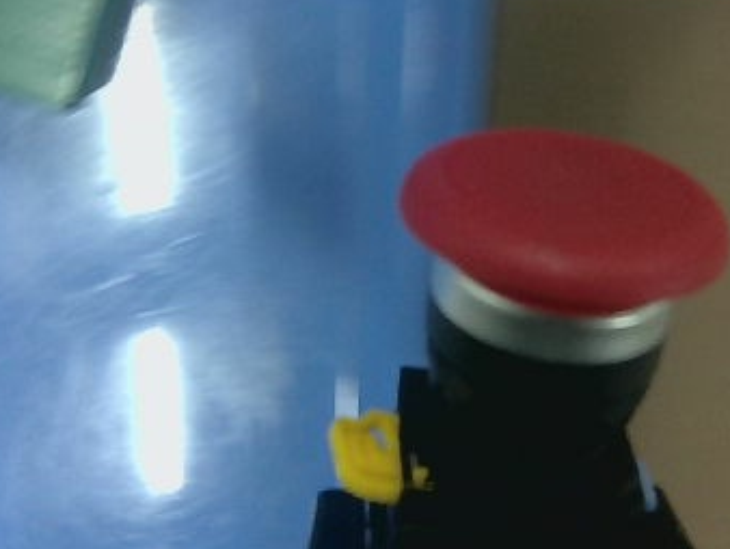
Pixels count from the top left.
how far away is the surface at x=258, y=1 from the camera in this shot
20.4 centimeters

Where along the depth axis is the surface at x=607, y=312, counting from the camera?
11.1 centimeters

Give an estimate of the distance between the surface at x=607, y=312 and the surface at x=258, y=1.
12.1 centimeters

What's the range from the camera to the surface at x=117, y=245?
22.1 centimeters

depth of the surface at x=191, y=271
22.4 centimeters

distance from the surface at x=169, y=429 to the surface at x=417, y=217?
13.7 centimeters

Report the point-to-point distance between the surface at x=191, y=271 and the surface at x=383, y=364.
4.9 centimeters

